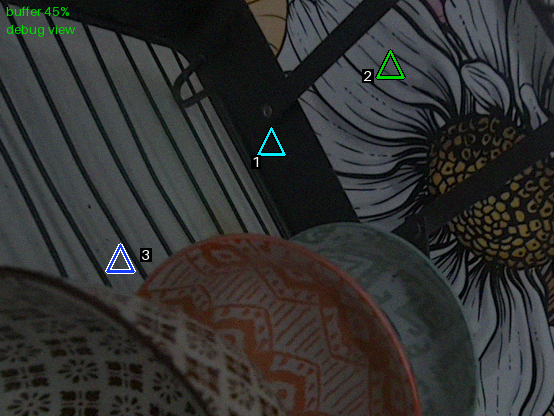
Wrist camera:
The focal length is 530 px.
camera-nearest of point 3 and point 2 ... Point 3
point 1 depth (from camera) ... 0.32 metres
